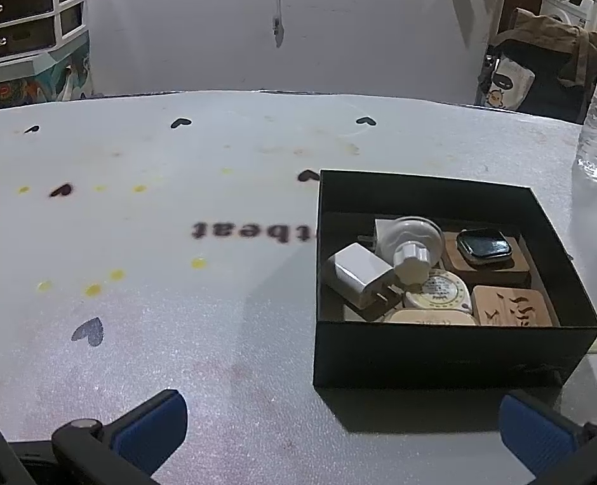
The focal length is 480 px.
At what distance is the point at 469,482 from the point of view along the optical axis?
25.8cm

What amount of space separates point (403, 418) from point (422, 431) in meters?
0.016

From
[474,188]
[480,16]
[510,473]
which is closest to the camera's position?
[510,473]

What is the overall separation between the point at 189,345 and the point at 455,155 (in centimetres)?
41.3

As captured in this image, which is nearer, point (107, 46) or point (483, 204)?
point (483, 204)

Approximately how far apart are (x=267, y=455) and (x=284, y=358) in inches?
3.10

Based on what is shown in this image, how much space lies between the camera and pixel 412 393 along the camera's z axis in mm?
312

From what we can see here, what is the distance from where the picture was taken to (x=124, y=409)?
0.978 feet

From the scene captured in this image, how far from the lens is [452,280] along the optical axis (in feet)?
1.225

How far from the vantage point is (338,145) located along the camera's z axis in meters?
0.588

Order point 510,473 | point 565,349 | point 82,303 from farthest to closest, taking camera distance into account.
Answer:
point 82,303 → point 565,349 → point 510,473

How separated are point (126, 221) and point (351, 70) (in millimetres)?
974

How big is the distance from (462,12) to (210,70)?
71.2 cm

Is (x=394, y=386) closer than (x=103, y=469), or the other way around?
(x=103, y=469)

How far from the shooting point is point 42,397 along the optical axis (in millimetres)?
301

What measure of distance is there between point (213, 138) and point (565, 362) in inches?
18.86

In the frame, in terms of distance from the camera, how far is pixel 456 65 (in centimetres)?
123.4

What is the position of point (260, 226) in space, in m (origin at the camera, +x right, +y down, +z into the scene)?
(-0.036, -0.016, 0.456)

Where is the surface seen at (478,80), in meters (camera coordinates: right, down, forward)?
(0.511, -0.483, 1.256)

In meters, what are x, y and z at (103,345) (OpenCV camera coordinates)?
(-0.152, 0.077, 0.340)

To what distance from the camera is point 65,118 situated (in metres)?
0.667

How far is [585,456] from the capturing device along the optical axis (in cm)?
7.0

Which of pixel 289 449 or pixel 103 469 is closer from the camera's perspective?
pixel 103 469
